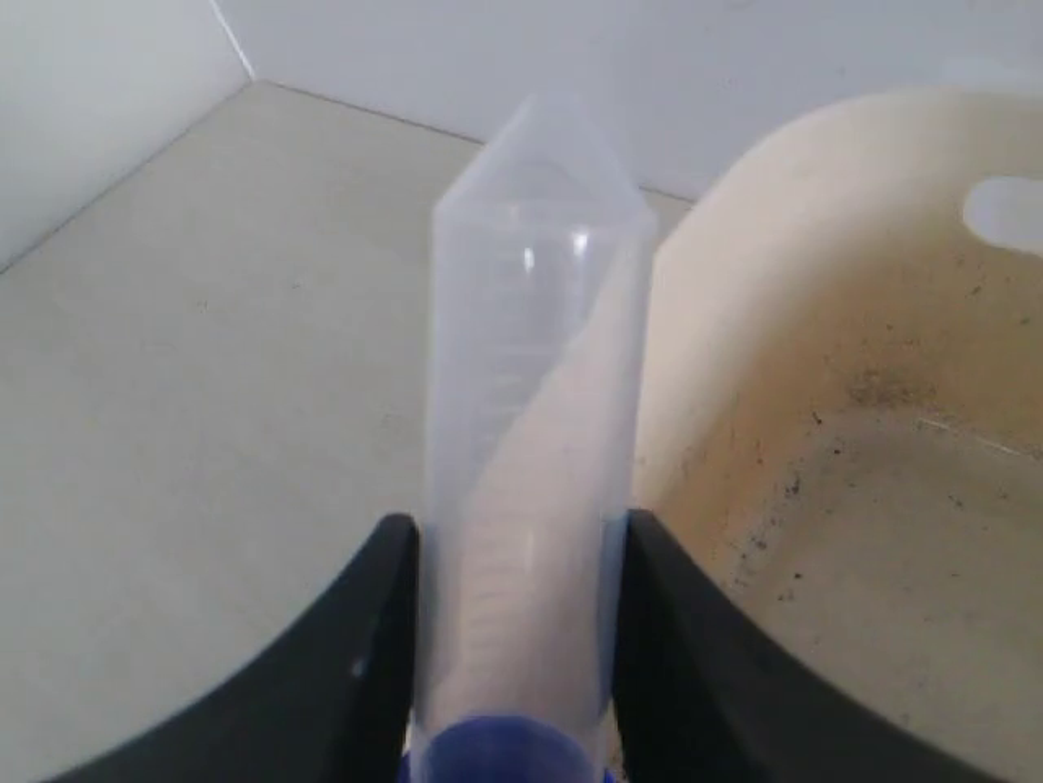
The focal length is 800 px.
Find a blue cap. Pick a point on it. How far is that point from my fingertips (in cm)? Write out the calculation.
Where the fingertips would meet: pixel (515, 573), depth ≈ 12.0 cm
Blue cap: pixel (479, 749), depth ≈ 9.9 cm
Forward = object depth - fingertip depth = 9.9 - 12.0 = -2.1 cm
Right of the fingertips ≈ -0.4 cm
Down from the fingertips ≈ 1.6 cm
Total distance = sqrt(forward^2 + right^2 + down^2) = sqrt((-2.1)^2 + (-0.4)^2 + 1.6^2) = 2.7 cm
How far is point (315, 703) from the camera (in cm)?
7.0
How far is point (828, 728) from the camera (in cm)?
6.7
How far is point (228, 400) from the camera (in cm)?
41.9
